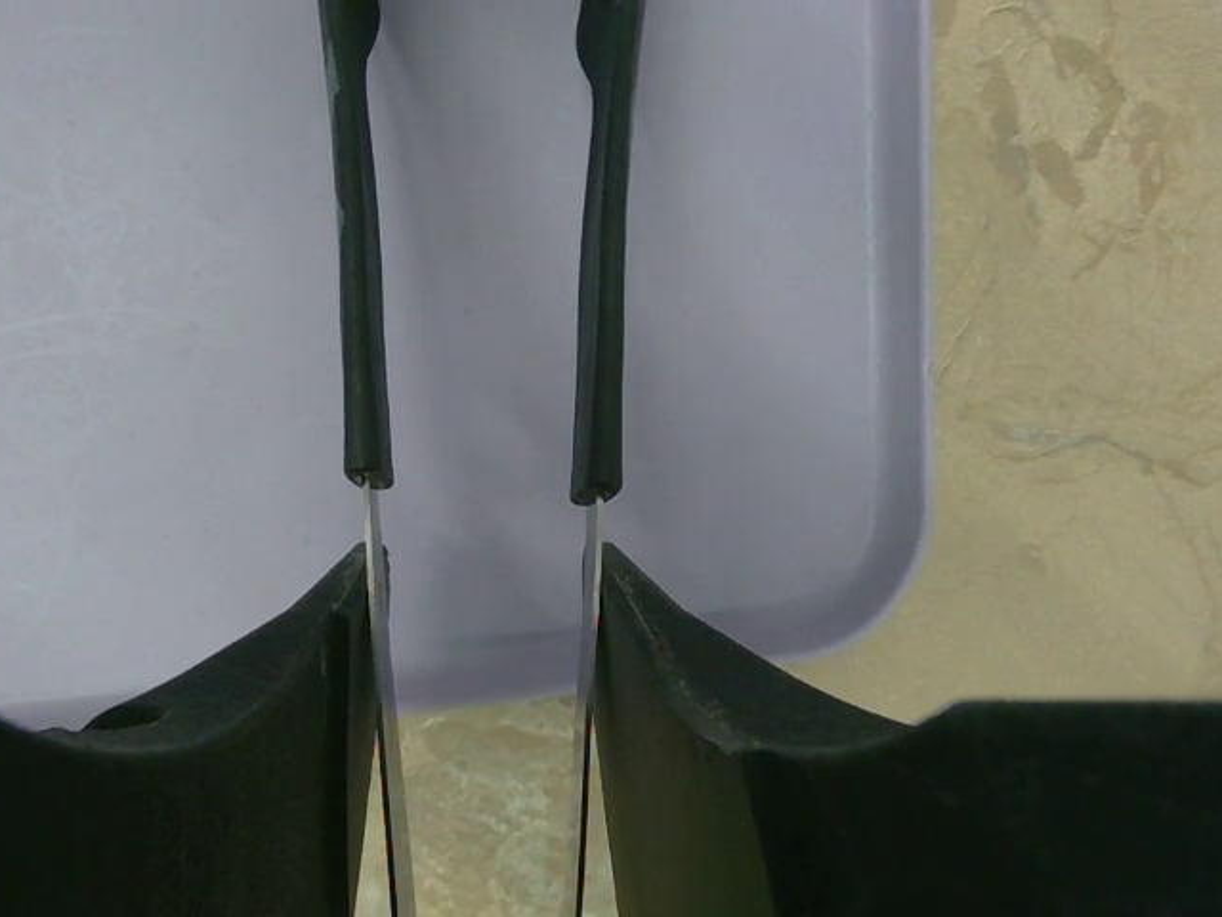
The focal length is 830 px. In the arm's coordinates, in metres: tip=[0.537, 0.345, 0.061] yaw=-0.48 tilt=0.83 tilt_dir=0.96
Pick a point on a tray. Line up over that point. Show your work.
Tray: at (10, 491)
Going straight down, the gripper lands at: (464, 528)
Error right in the image ~ -0.095 m
Error up in the image ~ 0.009 m
Image right, in the arm's axes = (cos(yaw), sin(yaw)) = (cos(-0.48), sin(-0.48)) = (0.887, -0.462)
Image up, in the arm's axes = (-sin(yaw), cos(yaw)) = (0.462, 0.887)
Move = error right * image right + error up * image up = -0.095 * (0.887, -0.462) + 0.009 * (0.462, 0.887) = (-0.080, 0.052) m
New position = tip + move = (0.537, 0.345) + (-0.080, 0.052) = (0.457, 0.397) m
Distance to move = sqrt((-0.080)**2 + 0.052**2) = 0.095 m
Lined up to begin with (within 0.02 m)? 0.095 >= 0.02, so no
